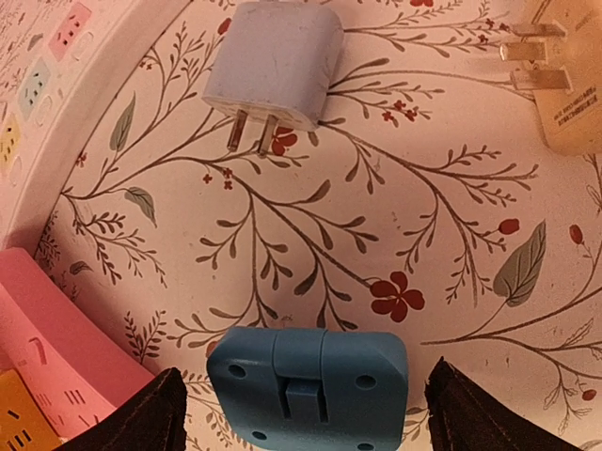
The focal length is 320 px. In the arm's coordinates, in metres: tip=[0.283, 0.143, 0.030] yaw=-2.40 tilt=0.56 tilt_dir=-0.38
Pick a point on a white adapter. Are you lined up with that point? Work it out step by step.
White adapter: at (273, 70)
Where the gripper would land: (306, 387)
Offset right in the image ≈ -0.007 m
Offset up in the image ≈ 0.102 m
Image right, in the arm's axes = (cos(yaw), sin(yaw)) = (cos(-2.40), sin(-2.40)) = (-0.737, -0.675)
Image up, in the arm's axes = (-sin(yaw), cos(yaw)) = (0.675, -0.737)
Move = offset right × image right + offset up × image up = -0.007 × (-0.737, -0.675) + 0.102 × (0.675, -0.737) = (0.074, -0.070) m
Target = tip + move = (0.283, 0.143) + (0.074, -0.070) = (0.357, 0.073) m
Distance to move = √(0.074² + (-0.070)²) = 0.102 m
Lined up (within 0.02 m)? 0.102 ≥ 0.02, so no
